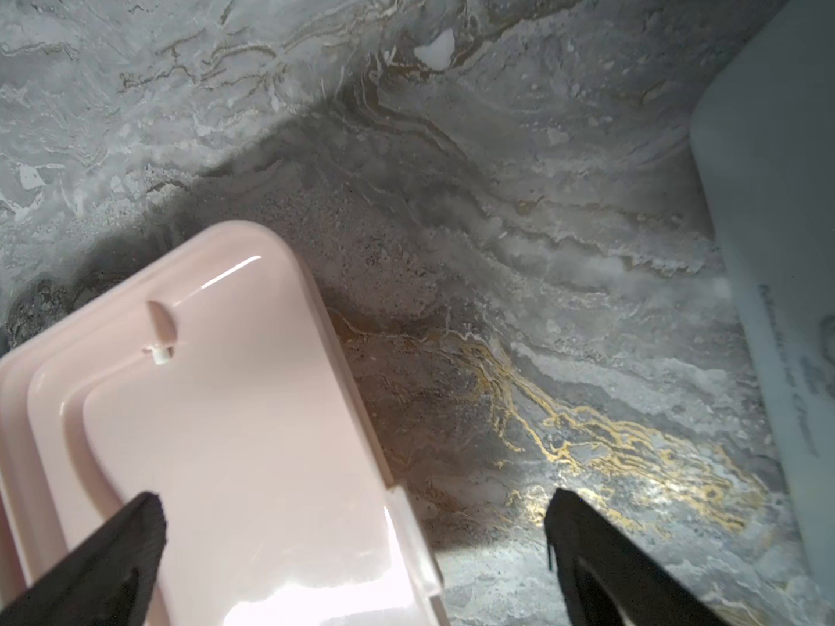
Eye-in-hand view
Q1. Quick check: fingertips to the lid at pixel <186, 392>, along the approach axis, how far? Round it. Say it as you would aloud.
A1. seven centimetres

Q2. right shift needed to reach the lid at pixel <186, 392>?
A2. nope

